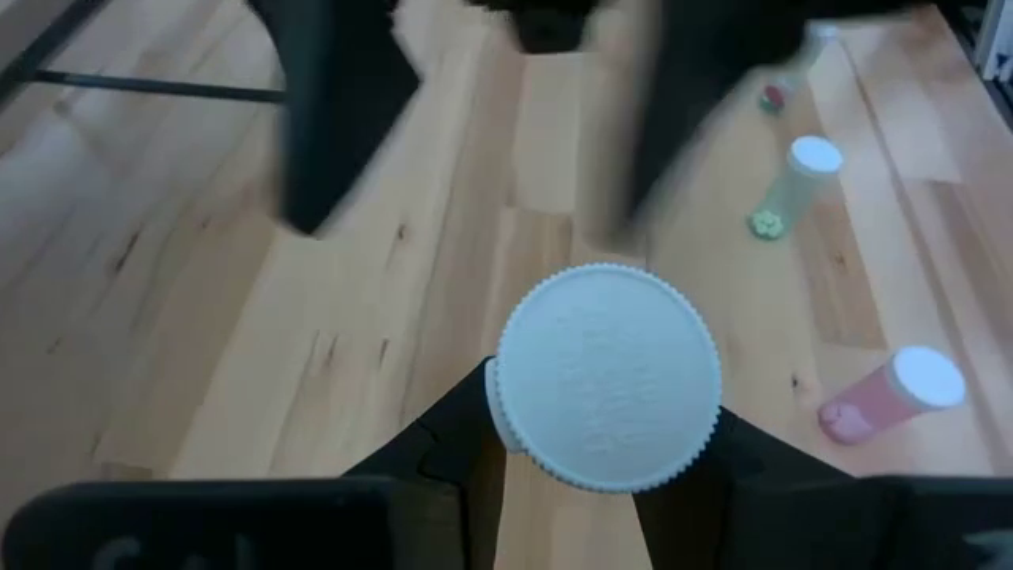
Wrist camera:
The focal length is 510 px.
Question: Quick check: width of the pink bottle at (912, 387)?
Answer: 0.025 m

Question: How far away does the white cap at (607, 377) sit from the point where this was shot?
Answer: 0.062 m

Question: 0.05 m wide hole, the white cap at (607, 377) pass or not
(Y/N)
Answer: Y

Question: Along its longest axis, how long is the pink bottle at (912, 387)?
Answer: 0.064 m

